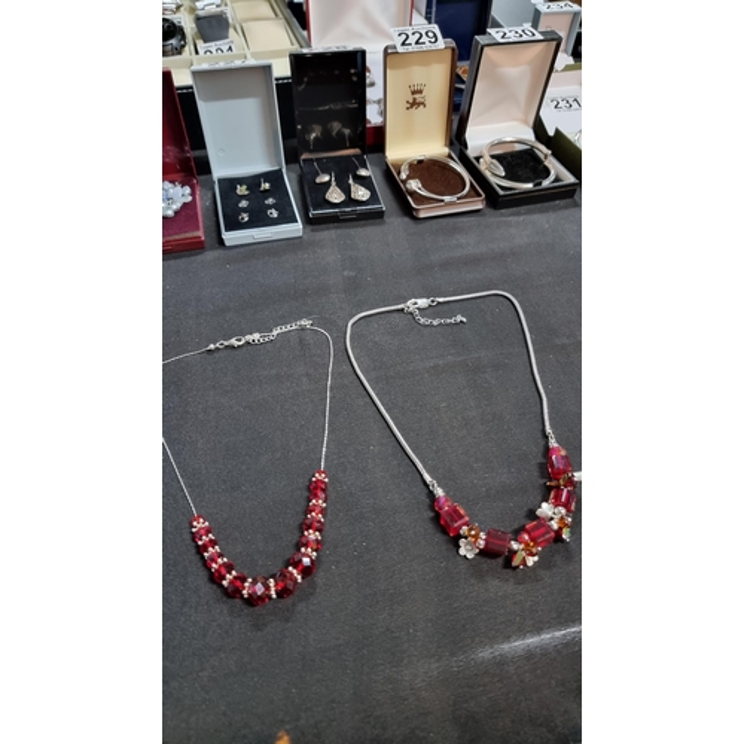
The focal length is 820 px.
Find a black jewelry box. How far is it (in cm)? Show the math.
Pixel: (511, 113)
Opposite edges: (505, 29), (517, 204)
Size in the image = √((517 − 505)² + (204 − 29)²) = 175 px
Physical size ≈ 14.3 cm
Depth = focal length × physical size / size in the image = 820 × 14.3 / 175 = 67.0 cm
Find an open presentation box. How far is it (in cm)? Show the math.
Pixel: (246, 152)
Opposite edges: (228, 63), (262, 241)
Size in the image = √((262 − 228)² + (241 − 63)²) = 181 px
Physical size ≈ 13.9 cm
Depth = focal length × physical size / size in the image = 820 × 13.9 / 181 = 63.0 cm
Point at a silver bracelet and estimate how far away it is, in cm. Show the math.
Pixel: (499, 170)
Opposite edges: (481, 159), (554, 168)
Size in the image = √((554 − 481)² + (168 − 159)²) = 74 px
Physical size ≈ 5.9 cm
Depth = focal length × physical size / size in the image = 820 × 5.9 / 74 = 65.4 cm
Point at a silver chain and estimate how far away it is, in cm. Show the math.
Pixel: (444, 322)
Opposite edges: (348, 354), (539, 374)
Size in the image = √((539 − 348)² + (374 − 354)²) = 192 px
Physical size ≈ 13.4 cm
Depth = focal length × physical size / size in the image = 820 × 13.4 / 192 = 57.2 cm
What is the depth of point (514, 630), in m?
0.452
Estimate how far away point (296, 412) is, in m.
0.524
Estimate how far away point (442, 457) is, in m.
0.507
